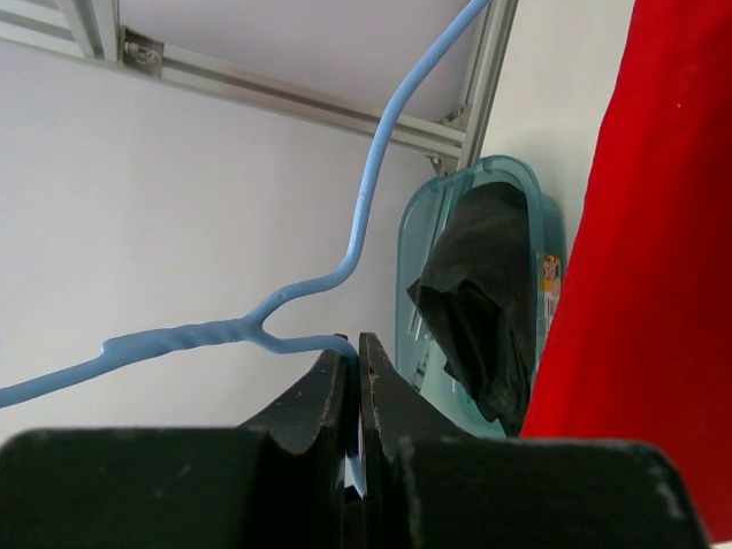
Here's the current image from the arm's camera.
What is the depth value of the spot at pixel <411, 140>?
62.1 cm

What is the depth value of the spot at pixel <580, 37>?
52.4 cm

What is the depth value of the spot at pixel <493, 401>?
52.8 cm

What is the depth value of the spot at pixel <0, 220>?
47.3 cm

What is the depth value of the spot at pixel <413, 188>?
68.7 cm

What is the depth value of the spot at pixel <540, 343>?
45.4 cm

